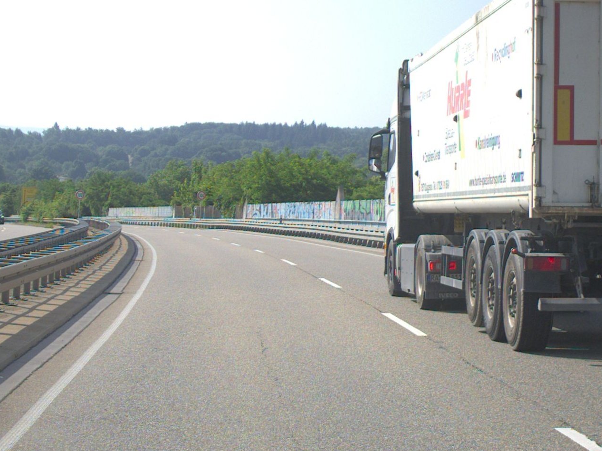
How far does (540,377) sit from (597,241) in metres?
1.53

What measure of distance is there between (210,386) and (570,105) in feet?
13.5

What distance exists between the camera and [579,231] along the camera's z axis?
16837 millimetres

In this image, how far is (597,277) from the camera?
15.1 m

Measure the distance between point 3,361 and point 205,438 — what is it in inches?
177

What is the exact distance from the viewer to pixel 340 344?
17.8 metres

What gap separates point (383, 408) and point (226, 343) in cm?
576

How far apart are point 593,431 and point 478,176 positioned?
918 cm

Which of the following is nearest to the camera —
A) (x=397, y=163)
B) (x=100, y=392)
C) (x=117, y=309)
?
(x=100, y=392)

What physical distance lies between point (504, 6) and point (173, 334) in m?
5.25

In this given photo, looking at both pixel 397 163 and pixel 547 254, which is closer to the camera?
pixel 547 254

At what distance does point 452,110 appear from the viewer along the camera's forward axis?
74.5 feet

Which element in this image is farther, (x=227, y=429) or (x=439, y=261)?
(x=439, y=261)

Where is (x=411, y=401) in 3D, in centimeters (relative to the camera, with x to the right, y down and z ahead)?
(86, 136, 1272)

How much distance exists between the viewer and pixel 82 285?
2776 centimetres

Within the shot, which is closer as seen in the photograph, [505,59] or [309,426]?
[309,426]

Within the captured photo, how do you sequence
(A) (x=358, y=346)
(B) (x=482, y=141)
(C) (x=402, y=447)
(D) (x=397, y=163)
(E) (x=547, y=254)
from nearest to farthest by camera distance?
(C) (x=402, y=447) → (E) (x=547, y=254) → (A) (x=358, y=346) → (B) (x=482, y=141) → (D) (x=397, y=163)

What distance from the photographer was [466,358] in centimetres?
1626

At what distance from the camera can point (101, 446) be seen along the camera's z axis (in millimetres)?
10186

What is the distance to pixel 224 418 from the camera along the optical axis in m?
11.6

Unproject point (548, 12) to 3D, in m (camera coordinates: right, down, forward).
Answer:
(2.35, -2.01, 15.51)

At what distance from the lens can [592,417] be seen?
1185 cm

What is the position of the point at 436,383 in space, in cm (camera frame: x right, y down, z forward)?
(116, 134, 1397)
